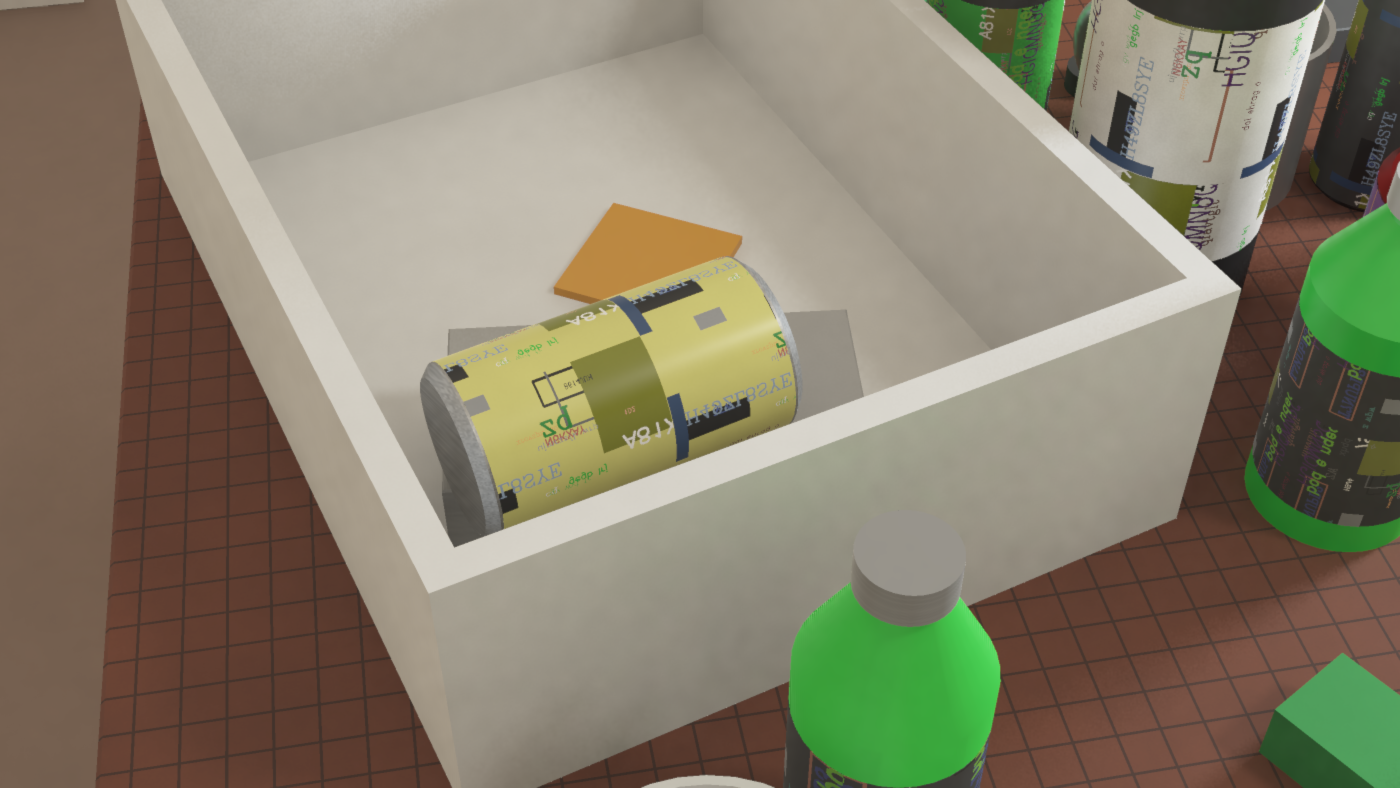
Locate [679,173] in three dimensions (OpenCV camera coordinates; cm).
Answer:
(-1.0, -10.6, 85.5)

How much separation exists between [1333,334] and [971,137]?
0.170 meters

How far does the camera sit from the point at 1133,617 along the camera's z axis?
666mm

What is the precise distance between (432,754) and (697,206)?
0.317m

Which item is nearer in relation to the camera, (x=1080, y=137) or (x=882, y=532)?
(x=882, y=532)

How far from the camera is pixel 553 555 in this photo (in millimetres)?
536

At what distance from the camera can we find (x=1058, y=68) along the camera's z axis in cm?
92.3

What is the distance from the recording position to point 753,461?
558 mm

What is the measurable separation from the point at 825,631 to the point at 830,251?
34.5cm

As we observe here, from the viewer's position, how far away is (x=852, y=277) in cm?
80.0

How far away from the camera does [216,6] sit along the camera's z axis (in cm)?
80.1

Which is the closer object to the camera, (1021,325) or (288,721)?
(288,721)

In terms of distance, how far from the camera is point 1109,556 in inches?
27.05

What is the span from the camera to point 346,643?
2.156 feet

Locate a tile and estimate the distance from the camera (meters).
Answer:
[639,253], 0.805 meters

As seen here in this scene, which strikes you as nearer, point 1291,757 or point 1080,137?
point 1291,757

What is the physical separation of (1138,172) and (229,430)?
0.388 metres

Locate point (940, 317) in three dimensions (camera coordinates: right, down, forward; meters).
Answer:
(0.106, -0.034, 0.781)
